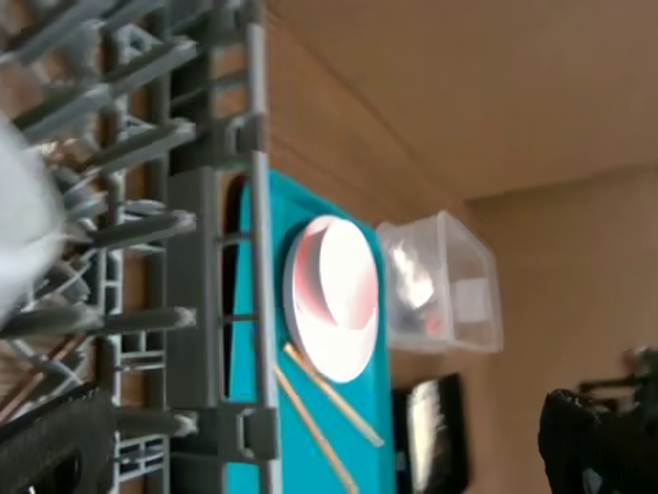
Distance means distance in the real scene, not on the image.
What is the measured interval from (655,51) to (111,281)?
0.73 metres

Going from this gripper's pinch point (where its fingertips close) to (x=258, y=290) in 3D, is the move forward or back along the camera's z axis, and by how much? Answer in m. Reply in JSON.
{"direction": "forward", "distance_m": 0.173}

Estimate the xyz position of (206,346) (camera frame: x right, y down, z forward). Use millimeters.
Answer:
(-79, 64, 286)

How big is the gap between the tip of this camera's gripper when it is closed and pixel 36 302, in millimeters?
210

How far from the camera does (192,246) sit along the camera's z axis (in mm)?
302

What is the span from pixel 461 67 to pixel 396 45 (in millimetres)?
110

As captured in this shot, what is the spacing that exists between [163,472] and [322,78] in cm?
49.6

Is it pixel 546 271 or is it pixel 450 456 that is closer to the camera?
pixel 450 456

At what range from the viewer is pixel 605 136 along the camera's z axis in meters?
0.85

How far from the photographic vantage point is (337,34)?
565 mm

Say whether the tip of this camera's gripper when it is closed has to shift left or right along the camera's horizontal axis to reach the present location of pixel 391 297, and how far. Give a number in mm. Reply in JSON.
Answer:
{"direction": "right", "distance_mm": 94}

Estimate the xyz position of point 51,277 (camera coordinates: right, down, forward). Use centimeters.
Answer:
(-14.9, 1.7, 23.8)

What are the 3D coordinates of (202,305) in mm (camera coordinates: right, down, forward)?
(-83, 38, 291)

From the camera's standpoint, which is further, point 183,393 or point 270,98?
point 270,98

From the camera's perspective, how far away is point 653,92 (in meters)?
0.71

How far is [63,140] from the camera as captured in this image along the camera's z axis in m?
0.27

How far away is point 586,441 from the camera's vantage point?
3.09 inches

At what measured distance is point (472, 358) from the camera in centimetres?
101.8

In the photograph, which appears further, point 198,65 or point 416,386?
point 416,386

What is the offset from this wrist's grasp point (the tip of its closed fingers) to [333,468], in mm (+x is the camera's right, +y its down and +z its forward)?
(6, 203, 378)

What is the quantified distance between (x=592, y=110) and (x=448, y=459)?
652 millimetres

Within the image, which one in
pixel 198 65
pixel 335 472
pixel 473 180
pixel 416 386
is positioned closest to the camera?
pixel 198 65

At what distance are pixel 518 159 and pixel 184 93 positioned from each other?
2.643ft

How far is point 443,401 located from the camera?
0.79 metres

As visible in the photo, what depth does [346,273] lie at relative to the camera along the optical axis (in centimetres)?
48.0

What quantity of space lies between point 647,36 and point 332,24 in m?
0.41

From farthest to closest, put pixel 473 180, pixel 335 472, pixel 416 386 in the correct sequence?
pixel 473 180, pixel 416 386, pixel 335 472
